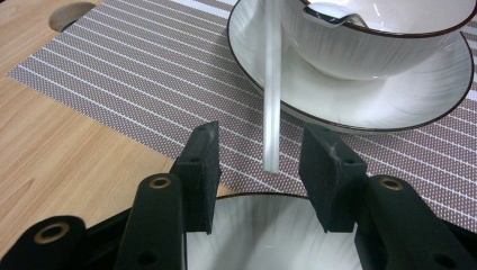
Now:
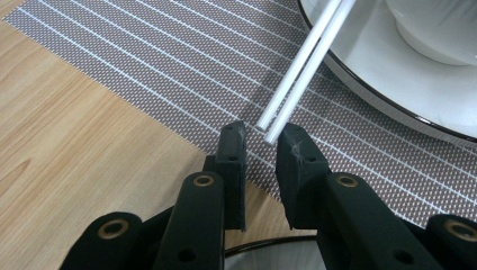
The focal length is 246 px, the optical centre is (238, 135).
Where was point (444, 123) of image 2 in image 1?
[342, 120]
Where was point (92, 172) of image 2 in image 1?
[85, 183]
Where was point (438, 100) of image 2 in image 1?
[337, 106]
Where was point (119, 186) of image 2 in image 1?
[106, 190]
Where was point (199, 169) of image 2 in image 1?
[167, 172]
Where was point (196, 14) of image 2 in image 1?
[161, 59]
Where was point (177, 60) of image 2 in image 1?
[147, 94]
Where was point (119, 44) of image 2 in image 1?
[102, 86]
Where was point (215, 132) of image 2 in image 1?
[178, 144]
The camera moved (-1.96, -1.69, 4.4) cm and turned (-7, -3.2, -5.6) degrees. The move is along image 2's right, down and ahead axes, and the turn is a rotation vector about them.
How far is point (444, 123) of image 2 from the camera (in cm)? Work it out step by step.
Match in image 1: (342, 120)
Lens distortion: small
Corrected for the turn = (342, 120) rotated by (7, 3.2, 5.6) degrees = (363, 100)
Disparity in x = 363 − 444 = -81 px
Pixels from centre = 363 − 238 = 125 px
Depth = (focal length × move right − pixels from centre × move ahead) ÷ disparity = (246 × (-1.96) − 125 × 4.4) ÷ (-81) = (-482.16 − 550) ÷ (-81) = -1032.16 ÷ (-81) = 12.7 cm
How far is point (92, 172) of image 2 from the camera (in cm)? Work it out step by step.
Match in image 1: (85, 183)
Lens distortion: small
Corrected for the turn = (85, 183) rotated by (7, 3.2, 5.6) degrees = (103, 138)
Disparity in y = 138 − 172 = -34 px
Pixels from centre = 138 − 135 = 3 px
Depth = (focal length × move down − pixels from centre × move ahead) ÷ disparity = (246 × (-1.69) − 3 × 4.4) ÷ (-34) = (-415.74 − 13.2) ÷ (-34) = -428.94 ÷ (-34) = 12.6 cm
